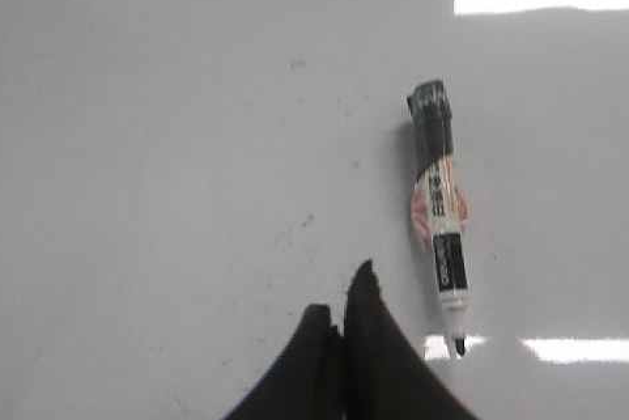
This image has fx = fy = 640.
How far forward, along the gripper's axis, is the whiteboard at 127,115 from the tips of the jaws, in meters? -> Approx. 0.273 meters.
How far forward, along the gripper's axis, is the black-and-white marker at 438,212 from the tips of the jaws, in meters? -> Approx. 0.207 meters.
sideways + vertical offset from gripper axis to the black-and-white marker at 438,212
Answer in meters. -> Right 0.049 meters, down 0.046 meters.
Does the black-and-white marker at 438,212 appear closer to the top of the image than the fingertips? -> Yes.
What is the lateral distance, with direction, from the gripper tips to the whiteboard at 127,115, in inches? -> Left 4.9 inches.
